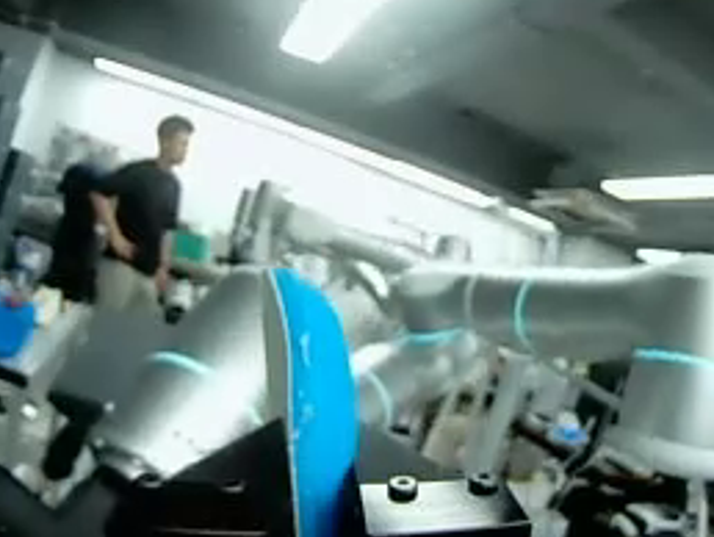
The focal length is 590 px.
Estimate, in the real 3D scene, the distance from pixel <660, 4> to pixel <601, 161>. 2.26 m
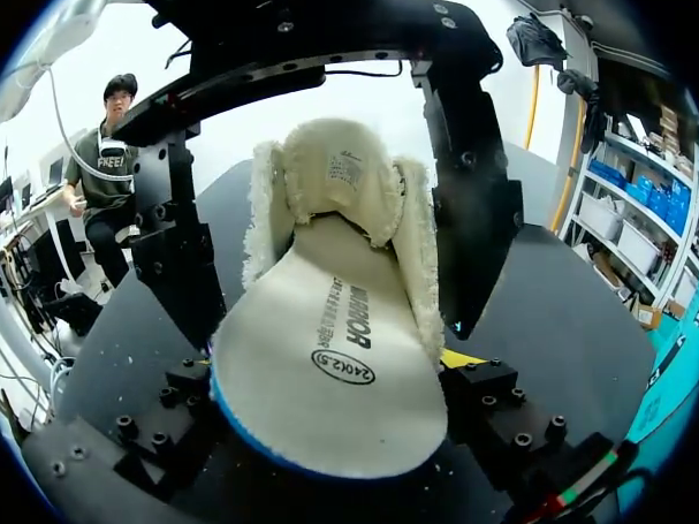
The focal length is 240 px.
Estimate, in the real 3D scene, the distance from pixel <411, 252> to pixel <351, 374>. 0.05 m
